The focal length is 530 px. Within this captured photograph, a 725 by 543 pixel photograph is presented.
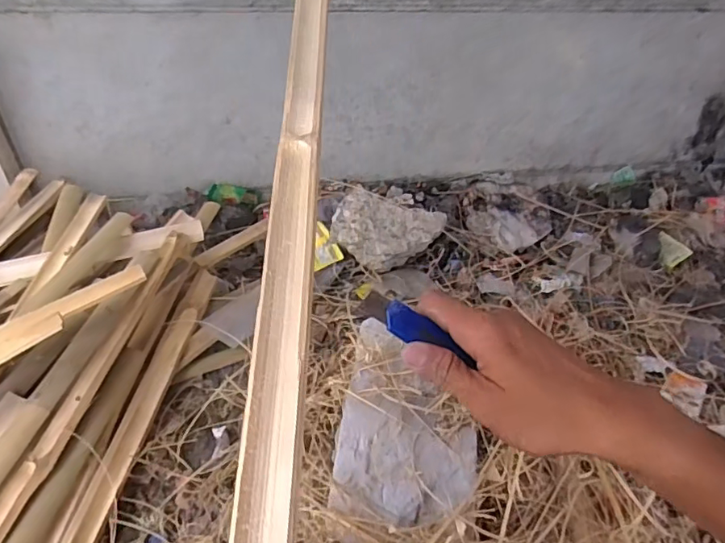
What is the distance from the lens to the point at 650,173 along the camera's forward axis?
53.05 inches

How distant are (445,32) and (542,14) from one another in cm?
19.1

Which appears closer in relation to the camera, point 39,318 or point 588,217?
point 39,318

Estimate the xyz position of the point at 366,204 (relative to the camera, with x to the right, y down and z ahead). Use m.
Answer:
(0.008, -0.140, 1.114)

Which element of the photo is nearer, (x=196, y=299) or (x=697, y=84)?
(x=196, y=299)

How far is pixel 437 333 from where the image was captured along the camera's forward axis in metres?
0.35

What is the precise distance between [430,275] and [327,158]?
1.133ft

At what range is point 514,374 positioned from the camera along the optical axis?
313mm

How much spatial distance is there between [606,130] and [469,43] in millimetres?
423

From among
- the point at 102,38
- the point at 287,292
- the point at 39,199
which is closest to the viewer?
the point at 287,292

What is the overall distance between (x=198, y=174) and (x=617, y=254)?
0.94 meters

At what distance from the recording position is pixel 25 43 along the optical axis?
926mm

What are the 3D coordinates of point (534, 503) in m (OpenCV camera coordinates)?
(0.236, 0.318, 0.732)

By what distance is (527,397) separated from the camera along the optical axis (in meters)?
0.31

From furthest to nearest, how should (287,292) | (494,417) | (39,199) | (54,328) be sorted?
(39,199) > (54,328) > (287,292) > (494,417)

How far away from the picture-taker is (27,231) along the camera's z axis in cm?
101.2

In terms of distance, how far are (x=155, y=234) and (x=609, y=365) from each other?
32.65 inches

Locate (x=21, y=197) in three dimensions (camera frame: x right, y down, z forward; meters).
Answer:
(-0.649, -0.140, 1.018)

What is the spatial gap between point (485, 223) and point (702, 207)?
0.58m

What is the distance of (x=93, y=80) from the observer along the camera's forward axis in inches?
38.80

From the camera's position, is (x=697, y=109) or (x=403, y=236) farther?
(x=697, y=109)

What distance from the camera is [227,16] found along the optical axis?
0.98 meters

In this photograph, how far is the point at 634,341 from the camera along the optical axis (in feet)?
3.29
